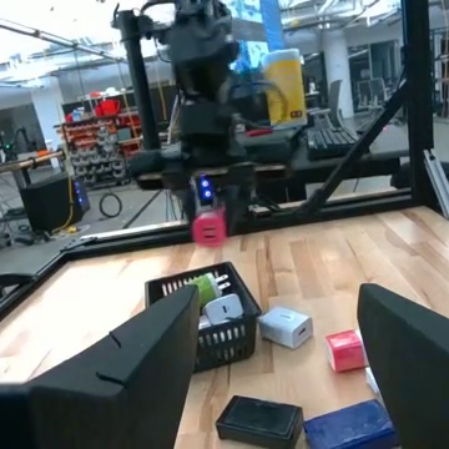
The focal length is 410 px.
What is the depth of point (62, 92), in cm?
446.5
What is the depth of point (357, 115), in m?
4.120
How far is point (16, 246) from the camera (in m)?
3.559
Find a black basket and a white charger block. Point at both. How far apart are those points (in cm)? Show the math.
Black basket: at (225, 347), depth ≈ 39.4 cm
White charger block: at (286, 324), depth ≈ 42.1 cm
Offset across the image ≈ 6.4 cm
Depth offset = 42.1 - 39.4 = 2.7 cm
Total distance = √(offset across the image² + depth offset²) = √(6.4² + 2.7²) = 6.9 cm
